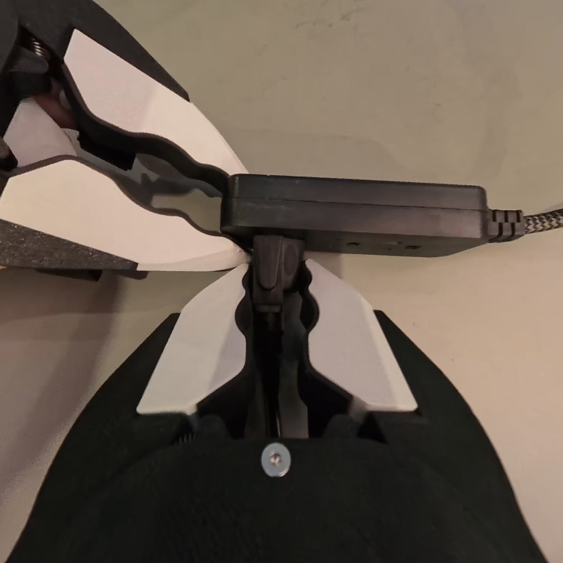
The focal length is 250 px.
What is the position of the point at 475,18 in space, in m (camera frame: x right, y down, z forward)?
(0.128, -0.174, 0.170)

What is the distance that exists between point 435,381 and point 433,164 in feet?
0.450

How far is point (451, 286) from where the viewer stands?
0.139 m

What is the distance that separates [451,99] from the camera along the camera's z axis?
160mm

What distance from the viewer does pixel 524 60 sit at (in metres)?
0.161

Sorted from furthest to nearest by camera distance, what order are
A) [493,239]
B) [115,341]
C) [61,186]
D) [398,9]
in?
[398,9] → [115,341] → [493,239] → [61,186]

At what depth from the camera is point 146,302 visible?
14.9 cm

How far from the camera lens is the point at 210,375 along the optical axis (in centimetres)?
7.1

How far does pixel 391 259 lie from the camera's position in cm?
14.4

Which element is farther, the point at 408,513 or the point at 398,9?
the point at 398,9

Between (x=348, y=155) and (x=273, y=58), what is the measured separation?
9.0cm

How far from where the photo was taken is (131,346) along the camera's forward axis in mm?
145

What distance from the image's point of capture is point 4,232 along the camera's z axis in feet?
0.249

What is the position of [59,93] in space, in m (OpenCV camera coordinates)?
(-0.087, -0.074, 0.100)

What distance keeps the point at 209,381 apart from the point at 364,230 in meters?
0.082

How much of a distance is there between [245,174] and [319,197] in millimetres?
33

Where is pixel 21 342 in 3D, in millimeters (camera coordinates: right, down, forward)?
(-154, 36, 150)

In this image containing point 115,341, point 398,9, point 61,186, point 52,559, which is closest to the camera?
point 52,559

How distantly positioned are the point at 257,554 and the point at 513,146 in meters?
0.218

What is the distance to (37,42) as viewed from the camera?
0.273 ft

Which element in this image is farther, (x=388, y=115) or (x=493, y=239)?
(x=388, y=115)

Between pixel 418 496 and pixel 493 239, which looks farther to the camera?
pixel 493 239

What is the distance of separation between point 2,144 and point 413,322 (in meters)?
0.177
